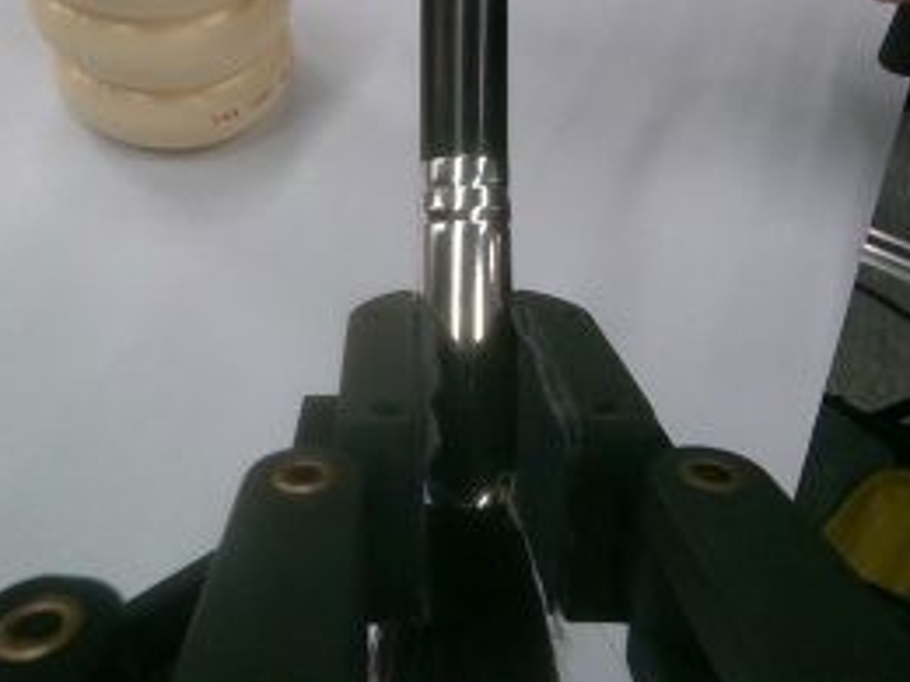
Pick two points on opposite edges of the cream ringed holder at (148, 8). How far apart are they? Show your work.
True size ≈ 9.4 cm
Edges: (36, 19), (288, 19)
Size in pixels = 288 - 36 = 252 px
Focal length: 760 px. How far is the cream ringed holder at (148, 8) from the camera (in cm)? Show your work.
Depth = focal length × true size / size in pixels = 760 × 9.4 / 252 = 28.3 cm
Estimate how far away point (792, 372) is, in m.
0.291
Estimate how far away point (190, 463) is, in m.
0.250
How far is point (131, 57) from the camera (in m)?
0.281
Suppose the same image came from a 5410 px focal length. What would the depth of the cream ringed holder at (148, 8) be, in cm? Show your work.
Depth = focal length × true size / size in pixels = 5410 × 9.4 / 252 = 201.8 cm
